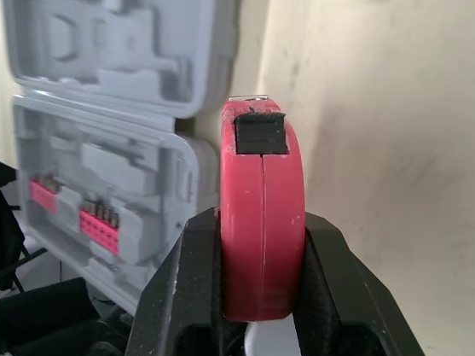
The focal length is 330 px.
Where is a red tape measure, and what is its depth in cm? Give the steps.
Pixel: (256, 156)
Opposite edges: (220, 209), (304, 209)
Apparent size = 304 − 220 = 84 px
Physical size ≈ 1.8 cm
Distance = focal length × physical size ÷ apparent size = 330 × 1.8 ÷ 84 = 7.1 cm
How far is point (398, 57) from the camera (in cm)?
11.7
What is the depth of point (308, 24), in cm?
13.5
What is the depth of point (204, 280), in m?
0.061
